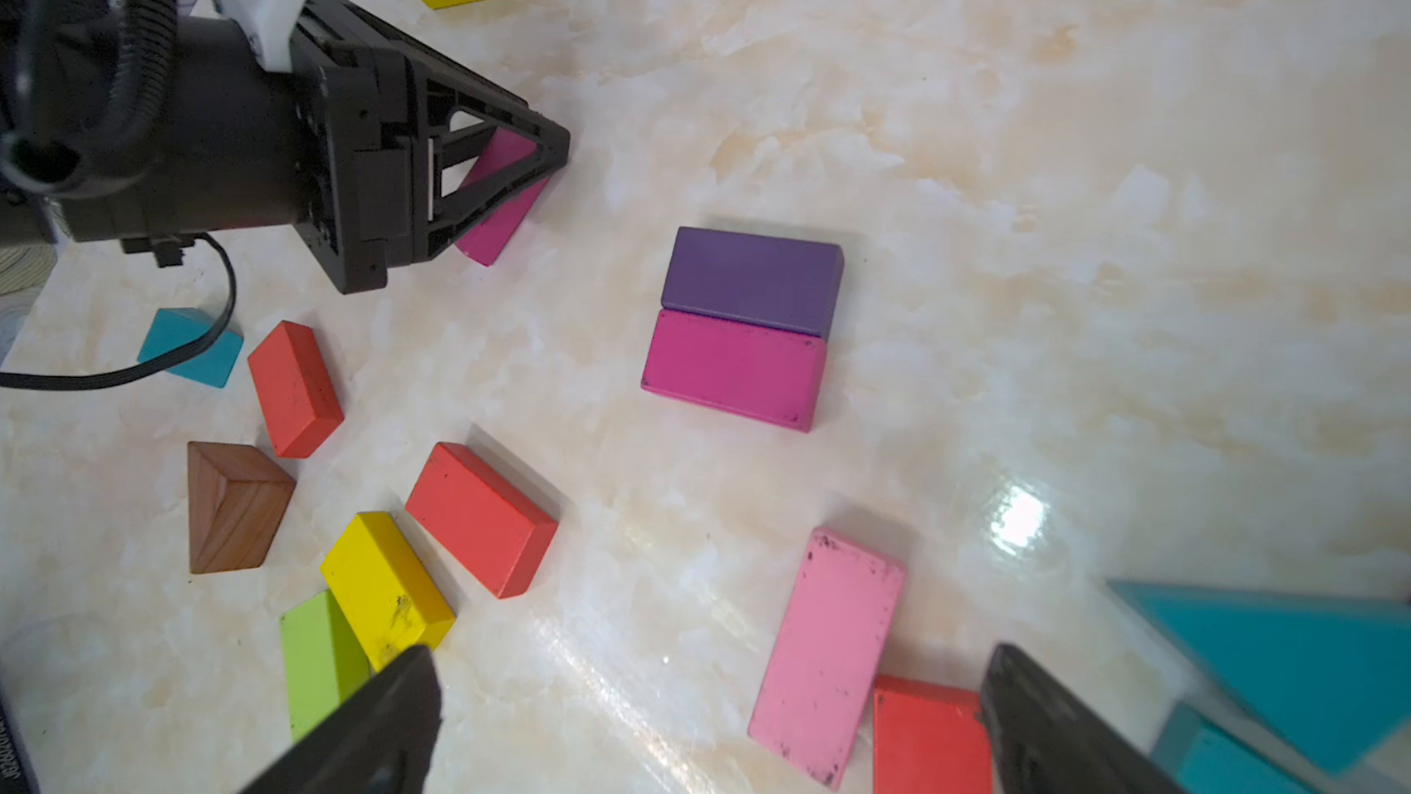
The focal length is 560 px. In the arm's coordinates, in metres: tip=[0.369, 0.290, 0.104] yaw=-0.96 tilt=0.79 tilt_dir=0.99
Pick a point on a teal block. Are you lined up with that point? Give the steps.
Teal block: at (1333, 669)
Spot straight below the gripper: (802, 619)
Gap right in the picture ≈ 0.111 m
Gap up in the picture ≈ -0.001 m
Picture right, in the arm's axes = (cos(yaw), sin(yaw)) = (cos(-0.96), sin(-0.96)) = (0.574, -0.819)
Picture up, in the arm's axes = (-sin(yaw), cos(yaw)) = (0.819, 0.574)
Move = gap right × picture right + gap up × picture up = 0.111 × (0.574, -0.819) + (-0.001) × (0.819, 0.574) = (0.063, -0.091) m
Target = tip + move = (0.369, 0.290) + (0.063, -0.091) = (0.432, 0.199) m
Distance to move = √(0.063² + (-0.091)²) = 0.111 m
Lined up (within 0.02 m)? 0.111 ≥ 0.02, so no
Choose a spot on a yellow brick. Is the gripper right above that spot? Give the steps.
Yellow brick: at (397, 610)
Spot straight below the gripper: (802, 619)
Gap right in the picture ≈ -0.161 m
Gap up in the picture ≈ -0.007 m
Picture right, in the arm's axes = (cos(yaw), sin(yaw)) = (cos(-0.96), sin(-0.96)) = (0.574, -0.819)
Picture up, in the arm's axes = (-sin(yaw), cos(yaw)) = (0.819, 0.574)
Move = gap right × picture right + gap up × picture up = -0.161 × (0.574, -0.819) + (-0.007) × (0.819, 0.574) = (-0.098, 0.128) m
Target = tip + move = (0.369, 0.290) + (-0.098, 0.128) = (0.271, 0.418) m
Distance to move = √((-0.098)² + 0.128²) = 0.161 m
Lined up (within 0.02 m)? 0.161 ≥ 0.02, so no
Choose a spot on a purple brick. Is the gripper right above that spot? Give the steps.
Purple brick: at (746, 278)
Spot straight below the gripper: (802, 619)
Gap right in the picture ≈ -0.015 m
Gap up in the picture ≈ 0.101 m
Picture right, in the arm's axes = (cos(yaw), sin(yaw)) = (cos(-0.96), sin(-0.96)) = (0.574, -0.819)
Picture up, in the arm's axes = (-sin(yaw), cos(yaw)) = (0.819, 0.574)
Move = gap right × picture right + gap up × picture up = -0.015 × (0.574, -0.819) + 0.101 × (0.819, 0.574) = (0.074, 0.070) m
Target = tip + move = (0.369, 0.290) + (0.074, 0.070) = (0.443, 0.360) m
Distance to move = √(0.074² + 0.070²) = 0.102 m
Lined up (within 0.02 m)? 0.102 ≥ 0.02, so no
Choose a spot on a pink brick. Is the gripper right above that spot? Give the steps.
Pink brick: at (851, 583)
Spot straight below the gripper: (802, 619)
Gap right in the picture ≈ 0.015 m
Gap up in the picture ≈ 0.009 m
Picture right, in the arm's axes = (cos(yaw), sin(yaw)) = (cos(-0.96), sin(-0.96)) = (0.574, -0.819)
Picture up, in the arm's axes = (-sin(yaw), cos(yaw)) = (0.819, 0.574)
Move = gap right × picture right + gap up × picture up = 0.015 × (0.574, -0.819) + 0.009 × (0.819, 0.574) = (0.016, -0.007) m
Target = tip + move = (0.369, 0.290) + (0.016, -0.007) = (0.385, 0.283) m
Distance to move = √(0.016² + (-0.007)²) = 0.017 m
Lined up (within 0.02 m)? 0.017 < 0.02, so yes
